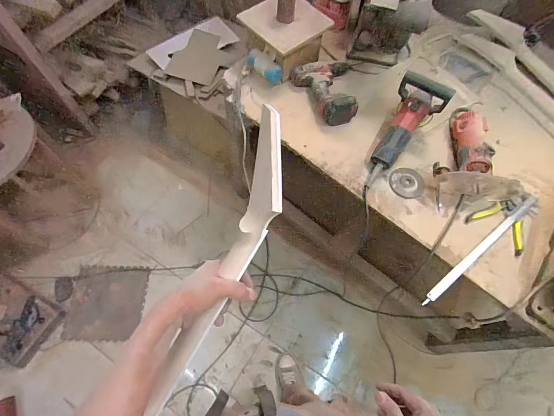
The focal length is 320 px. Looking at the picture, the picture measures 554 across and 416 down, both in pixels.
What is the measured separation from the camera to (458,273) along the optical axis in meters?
0.699

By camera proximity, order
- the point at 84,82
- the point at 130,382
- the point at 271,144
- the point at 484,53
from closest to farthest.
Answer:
the point at 130,382
the point at 271,144
the point at 484,53
the point at 84,82

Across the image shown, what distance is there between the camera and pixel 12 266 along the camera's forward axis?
128.7 centimetres

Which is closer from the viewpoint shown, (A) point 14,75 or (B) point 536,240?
(B) point 536,240

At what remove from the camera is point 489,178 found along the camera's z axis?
739 mm

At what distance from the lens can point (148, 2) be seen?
153.6 centimetres

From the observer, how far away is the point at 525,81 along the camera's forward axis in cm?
93.5

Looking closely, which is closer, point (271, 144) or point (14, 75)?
point (271, 144)

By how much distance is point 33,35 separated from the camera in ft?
4.007

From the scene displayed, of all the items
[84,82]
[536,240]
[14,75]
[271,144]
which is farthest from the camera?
[84,82]

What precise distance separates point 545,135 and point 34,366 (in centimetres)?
187.1

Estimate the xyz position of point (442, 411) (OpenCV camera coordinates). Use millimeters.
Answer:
(716, 879, 1367)

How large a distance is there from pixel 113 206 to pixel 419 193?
137.7 cm

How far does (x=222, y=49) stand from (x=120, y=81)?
1.849 feet

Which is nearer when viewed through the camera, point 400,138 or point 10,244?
point 400,138

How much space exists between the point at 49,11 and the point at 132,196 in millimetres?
804

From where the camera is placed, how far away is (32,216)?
1349 mm

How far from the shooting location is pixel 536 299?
664 mm

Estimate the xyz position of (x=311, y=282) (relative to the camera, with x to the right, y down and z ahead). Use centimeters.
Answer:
(15.2, 32.8, 139.5)

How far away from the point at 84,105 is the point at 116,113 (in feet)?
0.486

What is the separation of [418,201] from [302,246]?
0.683m

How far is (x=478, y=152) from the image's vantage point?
0.752m

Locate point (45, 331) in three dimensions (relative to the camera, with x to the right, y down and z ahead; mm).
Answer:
(-912, 486, 1248)
